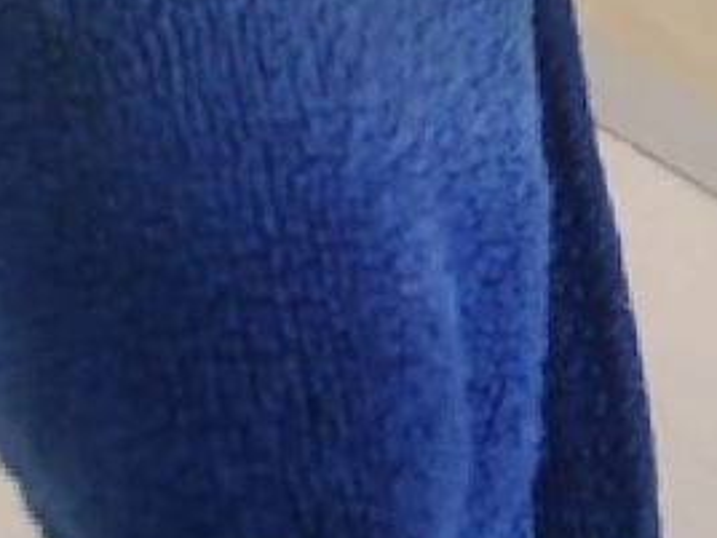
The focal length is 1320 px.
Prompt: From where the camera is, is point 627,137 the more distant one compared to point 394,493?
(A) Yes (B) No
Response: A

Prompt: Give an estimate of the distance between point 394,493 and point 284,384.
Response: 11 mm.

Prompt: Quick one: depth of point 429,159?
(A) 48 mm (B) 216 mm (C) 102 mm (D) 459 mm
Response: C

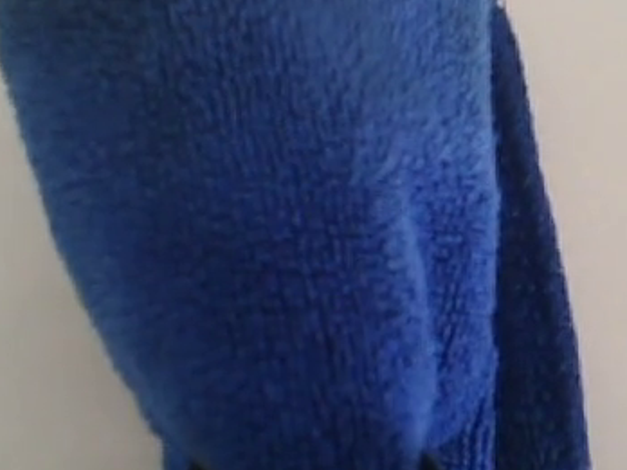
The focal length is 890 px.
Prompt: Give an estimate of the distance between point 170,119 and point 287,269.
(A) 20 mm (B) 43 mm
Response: A

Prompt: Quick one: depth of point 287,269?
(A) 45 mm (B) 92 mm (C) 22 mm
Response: B

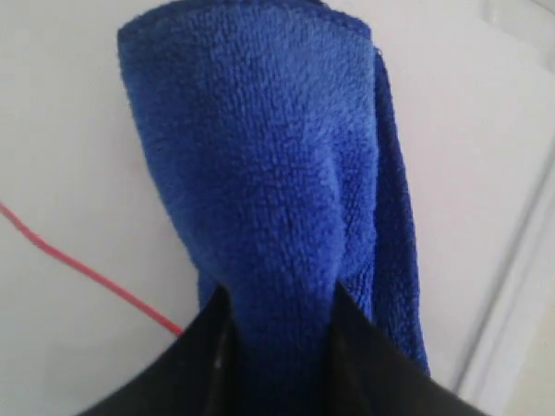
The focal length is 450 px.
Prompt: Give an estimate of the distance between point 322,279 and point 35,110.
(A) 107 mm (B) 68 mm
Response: A

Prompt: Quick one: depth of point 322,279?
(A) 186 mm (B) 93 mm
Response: B

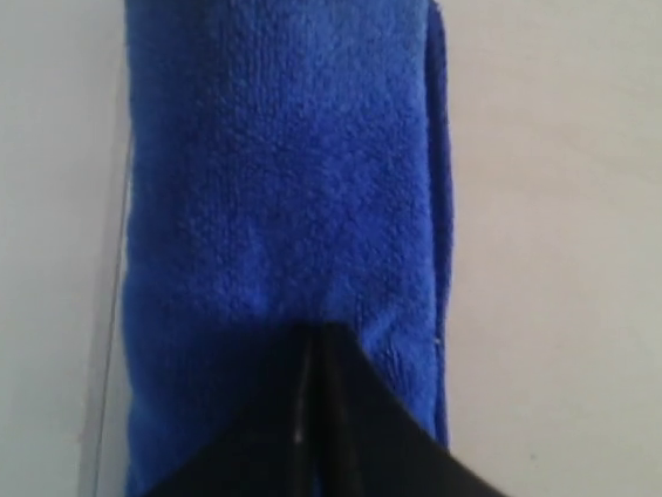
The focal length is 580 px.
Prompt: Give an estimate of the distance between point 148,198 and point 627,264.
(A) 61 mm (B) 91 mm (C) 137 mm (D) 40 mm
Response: C

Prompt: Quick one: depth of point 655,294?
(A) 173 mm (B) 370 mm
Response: A

